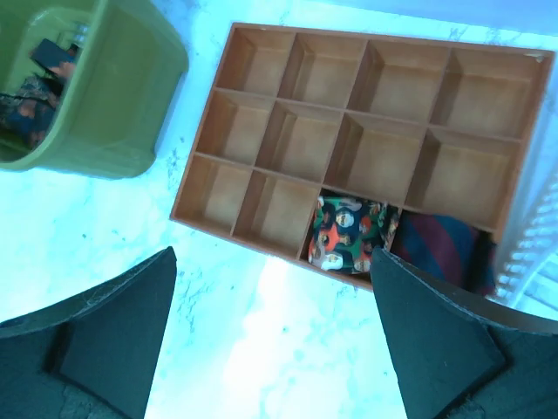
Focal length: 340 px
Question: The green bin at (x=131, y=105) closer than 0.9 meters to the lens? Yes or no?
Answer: Yes.

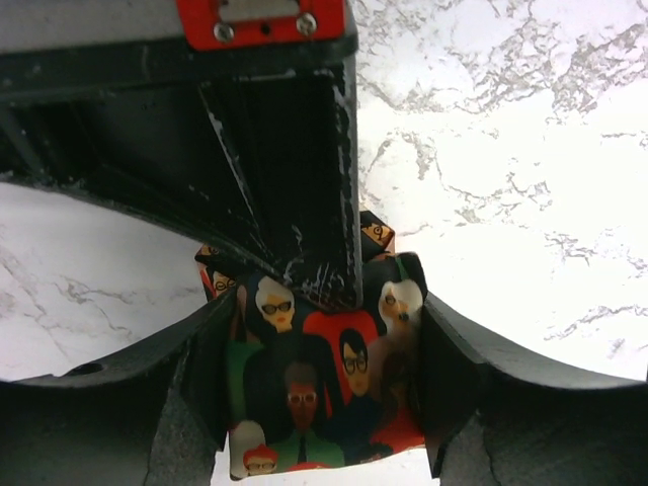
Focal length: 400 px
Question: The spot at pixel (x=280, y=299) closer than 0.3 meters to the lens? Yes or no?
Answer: Yes.

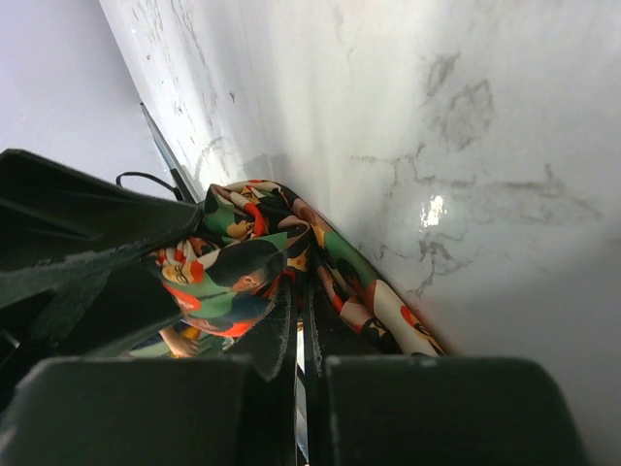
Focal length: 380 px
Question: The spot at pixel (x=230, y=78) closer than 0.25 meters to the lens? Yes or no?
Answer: Yes.

